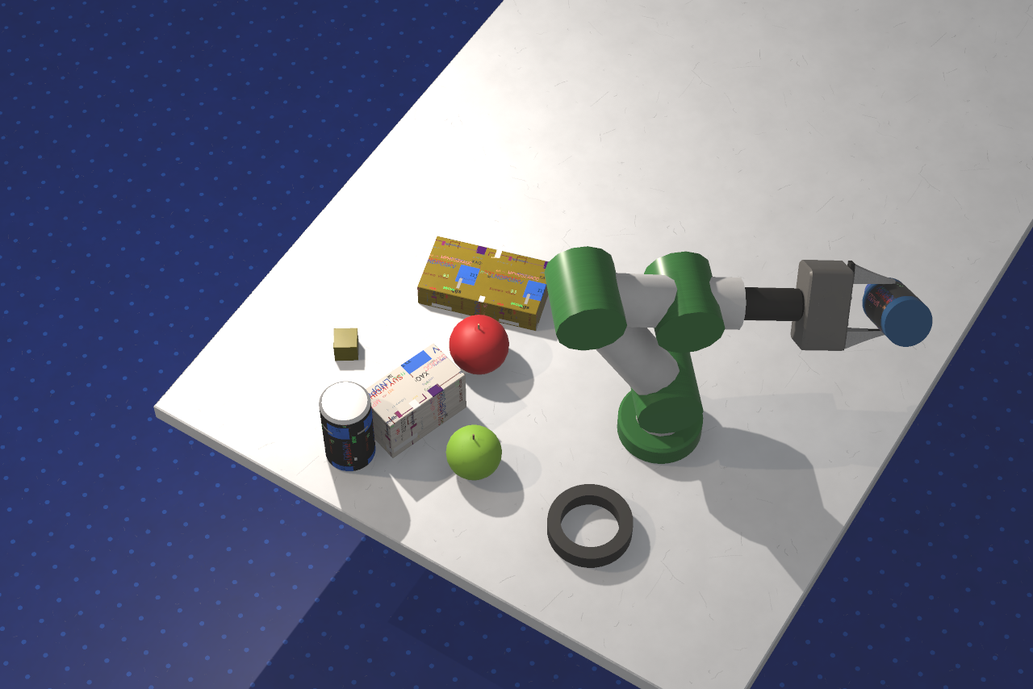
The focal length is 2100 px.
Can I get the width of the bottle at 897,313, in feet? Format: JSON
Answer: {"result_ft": 0.2}
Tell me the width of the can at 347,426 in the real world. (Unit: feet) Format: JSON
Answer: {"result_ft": 0.2}
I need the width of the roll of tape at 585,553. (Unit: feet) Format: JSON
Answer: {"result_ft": 0.4}
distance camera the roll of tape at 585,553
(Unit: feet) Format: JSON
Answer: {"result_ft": 8.7}
